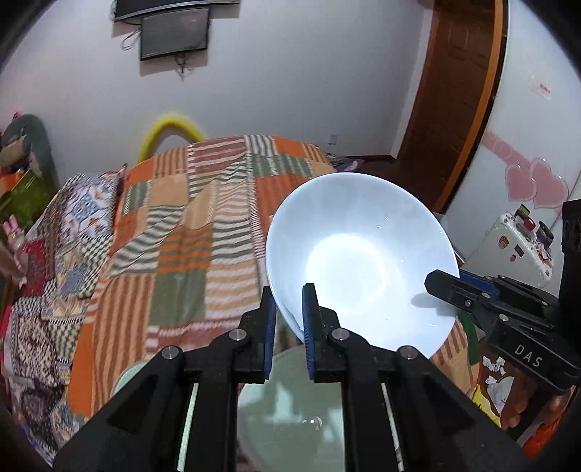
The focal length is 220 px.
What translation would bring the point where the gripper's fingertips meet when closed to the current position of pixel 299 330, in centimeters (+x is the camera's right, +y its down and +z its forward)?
(0.4, 1.3, -2.7)

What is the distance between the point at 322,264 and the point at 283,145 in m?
0.661

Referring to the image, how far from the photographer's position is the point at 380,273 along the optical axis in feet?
0.564

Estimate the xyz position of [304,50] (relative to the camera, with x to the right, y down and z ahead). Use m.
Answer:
(0.083, -1.230, 1.114)

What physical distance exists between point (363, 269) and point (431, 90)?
223.4 centimetres

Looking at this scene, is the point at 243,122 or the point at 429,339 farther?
the point at 243,122

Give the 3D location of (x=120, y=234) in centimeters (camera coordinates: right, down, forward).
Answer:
(-44.3, -0.2, 45.4)

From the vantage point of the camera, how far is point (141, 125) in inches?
40.12

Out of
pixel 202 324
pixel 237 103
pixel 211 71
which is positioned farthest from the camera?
pixel 237 103

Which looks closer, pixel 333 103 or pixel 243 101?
pixel 243 101

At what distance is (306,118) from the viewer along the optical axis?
1524mm

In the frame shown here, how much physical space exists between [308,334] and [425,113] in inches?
90.50

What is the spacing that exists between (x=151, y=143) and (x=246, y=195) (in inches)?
42.66

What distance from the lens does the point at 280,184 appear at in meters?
0.568

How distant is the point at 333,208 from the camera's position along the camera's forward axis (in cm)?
17.3

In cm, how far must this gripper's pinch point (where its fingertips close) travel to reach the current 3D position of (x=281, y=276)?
1.2

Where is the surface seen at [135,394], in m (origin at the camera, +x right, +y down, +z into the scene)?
(-0.047, 0.049, 0.042)

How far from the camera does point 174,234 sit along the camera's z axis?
407 millimetres

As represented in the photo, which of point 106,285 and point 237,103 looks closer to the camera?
point 106,285

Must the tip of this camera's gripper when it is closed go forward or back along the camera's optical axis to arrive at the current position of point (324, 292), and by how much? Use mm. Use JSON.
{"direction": "forward", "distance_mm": 26}

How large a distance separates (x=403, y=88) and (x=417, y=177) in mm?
918

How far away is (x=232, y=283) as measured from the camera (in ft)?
1.122

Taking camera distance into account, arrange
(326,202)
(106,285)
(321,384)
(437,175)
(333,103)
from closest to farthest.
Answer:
(326,202) → (321,384) → (106,285) → (333,103) → (437,175)

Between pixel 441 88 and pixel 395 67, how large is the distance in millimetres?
457

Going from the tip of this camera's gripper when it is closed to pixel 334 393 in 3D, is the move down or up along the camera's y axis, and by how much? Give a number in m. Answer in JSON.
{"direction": "down", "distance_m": 0.161}

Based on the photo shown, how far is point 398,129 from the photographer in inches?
77.68

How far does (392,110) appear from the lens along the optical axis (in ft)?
5.805
